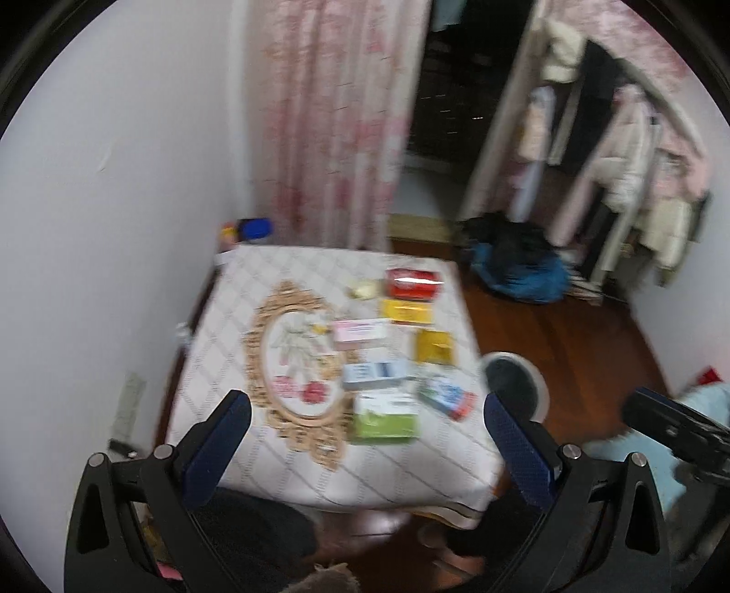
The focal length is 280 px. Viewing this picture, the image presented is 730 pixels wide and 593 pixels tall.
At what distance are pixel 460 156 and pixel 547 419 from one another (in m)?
2.554

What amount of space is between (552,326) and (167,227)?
5.629ft

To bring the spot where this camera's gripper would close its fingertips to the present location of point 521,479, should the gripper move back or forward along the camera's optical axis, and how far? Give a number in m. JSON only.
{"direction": "back", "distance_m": 0.059}

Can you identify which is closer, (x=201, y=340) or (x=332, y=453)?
(x=332, y=453)

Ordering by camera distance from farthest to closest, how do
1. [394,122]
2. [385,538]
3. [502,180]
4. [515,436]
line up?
[502,180], [394,122], [385,538], [515,436]

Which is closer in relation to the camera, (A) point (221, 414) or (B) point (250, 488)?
(A) point (221, 414)

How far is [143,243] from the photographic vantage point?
0.553m

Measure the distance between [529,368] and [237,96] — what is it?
1.512 m

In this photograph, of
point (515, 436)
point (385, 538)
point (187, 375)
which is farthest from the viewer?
point (385, 538)

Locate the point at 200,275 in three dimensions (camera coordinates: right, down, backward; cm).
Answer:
(-64.9, -13.2, -94.5)

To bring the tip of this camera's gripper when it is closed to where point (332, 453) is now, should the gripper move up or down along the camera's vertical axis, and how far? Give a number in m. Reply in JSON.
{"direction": "down", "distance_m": 0.177}

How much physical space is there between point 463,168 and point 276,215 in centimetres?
217.3

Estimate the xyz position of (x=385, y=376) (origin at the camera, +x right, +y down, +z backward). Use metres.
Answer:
(0.029, 0.107, -0.438)

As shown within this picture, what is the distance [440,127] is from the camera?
2227 mm

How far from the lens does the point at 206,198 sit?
89.7cm

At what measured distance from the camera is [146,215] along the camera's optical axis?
0.543 metres

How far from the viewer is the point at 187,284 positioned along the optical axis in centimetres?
84.2

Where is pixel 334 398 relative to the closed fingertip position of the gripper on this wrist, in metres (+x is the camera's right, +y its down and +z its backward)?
(-0.053, 0.109, -0.303)

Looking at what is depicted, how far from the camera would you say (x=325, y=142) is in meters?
0.869

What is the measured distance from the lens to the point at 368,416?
36.4cm

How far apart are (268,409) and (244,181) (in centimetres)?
118.6

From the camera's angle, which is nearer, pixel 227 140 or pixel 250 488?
pixel 250 488

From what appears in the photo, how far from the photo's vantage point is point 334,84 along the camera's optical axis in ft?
2.320

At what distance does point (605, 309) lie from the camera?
1450 millimetres

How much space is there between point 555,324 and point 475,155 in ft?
6.087

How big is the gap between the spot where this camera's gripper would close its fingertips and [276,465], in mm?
316

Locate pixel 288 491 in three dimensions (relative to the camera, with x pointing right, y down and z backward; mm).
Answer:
(-111, 256, -322)
